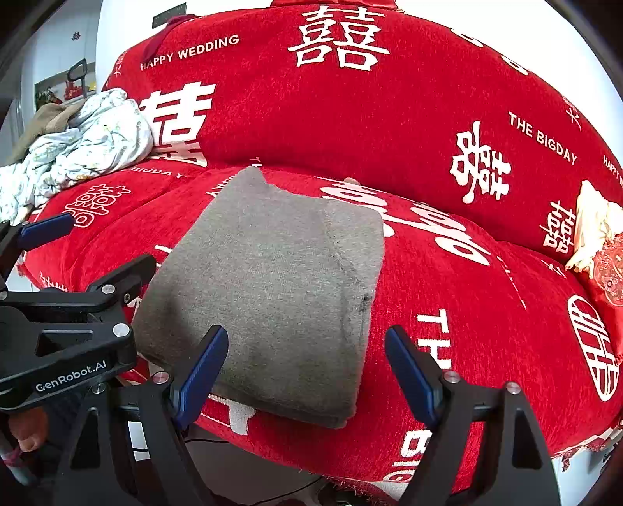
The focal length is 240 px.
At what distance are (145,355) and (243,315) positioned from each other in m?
0.099

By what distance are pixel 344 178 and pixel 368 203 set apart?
0.139 meters

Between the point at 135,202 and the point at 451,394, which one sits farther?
the point at 135,202

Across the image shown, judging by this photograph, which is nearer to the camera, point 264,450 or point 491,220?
point 264,450

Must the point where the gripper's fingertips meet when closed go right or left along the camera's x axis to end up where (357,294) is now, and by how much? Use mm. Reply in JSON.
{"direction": "right", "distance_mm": 38}

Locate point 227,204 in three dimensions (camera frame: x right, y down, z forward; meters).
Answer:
(-0.089, -0.069, 0.257)

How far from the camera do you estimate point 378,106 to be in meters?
0.436

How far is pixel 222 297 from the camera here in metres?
0.181

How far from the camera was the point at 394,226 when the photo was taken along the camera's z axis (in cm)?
37.9

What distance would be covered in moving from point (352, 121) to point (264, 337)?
1.626ft

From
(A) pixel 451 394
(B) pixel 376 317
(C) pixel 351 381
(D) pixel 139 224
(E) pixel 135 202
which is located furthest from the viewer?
(E) pixel 135 202

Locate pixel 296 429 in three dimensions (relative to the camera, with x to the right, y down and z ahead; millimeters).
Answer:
(-8, 142, 171)

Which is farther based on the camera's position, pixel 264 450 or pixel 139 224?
pixel 139 224

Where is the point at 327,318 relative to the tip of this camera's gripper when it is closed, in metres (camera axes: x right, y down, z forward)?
(0.015, 0.003, 0.046)

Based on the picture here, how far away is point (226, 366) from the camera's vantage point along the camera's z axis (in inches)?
6.27

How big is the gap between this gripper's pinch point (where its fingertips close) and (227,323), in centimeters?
7.3

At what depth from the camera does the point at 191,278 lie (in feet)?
0.611

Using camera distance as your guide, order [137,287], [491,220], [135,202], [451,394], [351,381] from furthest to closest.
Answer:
[491,220]
[135,202]
[351,381]
[137,287]
[451,394]

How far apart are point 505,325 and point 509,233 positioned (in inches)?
15.63

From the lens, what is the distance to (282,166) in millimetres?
581

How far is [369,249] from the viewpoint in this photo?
22.0 cm

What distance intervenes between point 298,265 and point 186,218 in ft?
0.758

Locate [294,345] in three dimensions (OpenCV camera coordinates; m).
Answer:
(-0.008, 0.058, 0.167)

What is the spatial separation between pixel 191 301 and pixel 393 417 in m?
0.194

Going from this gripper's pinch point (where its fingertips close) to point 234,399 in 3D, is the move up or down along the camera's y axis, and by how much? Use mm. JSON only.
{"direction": "down", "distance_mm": 74}

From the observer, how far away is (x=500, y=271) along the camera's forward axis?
345mm

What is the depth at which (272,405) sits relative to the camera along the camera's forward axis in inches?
6.24
